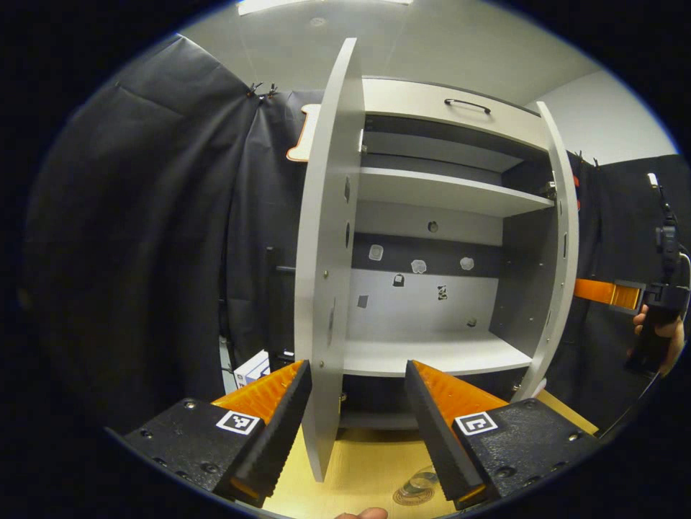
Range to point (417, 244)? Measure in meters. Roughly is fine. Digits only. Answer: 0.66
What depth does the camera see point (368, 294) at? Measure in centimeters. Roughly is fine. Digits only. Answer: 69
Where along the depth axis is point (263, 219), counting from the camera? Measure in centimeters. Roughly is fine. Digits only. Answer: 73
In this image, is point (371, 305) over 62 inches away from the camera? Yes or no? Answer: no
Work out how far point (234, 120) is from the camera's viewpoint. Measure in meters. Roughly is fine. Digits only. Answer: 0.58
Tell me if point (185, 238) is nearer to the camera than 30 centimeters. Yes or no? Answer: no
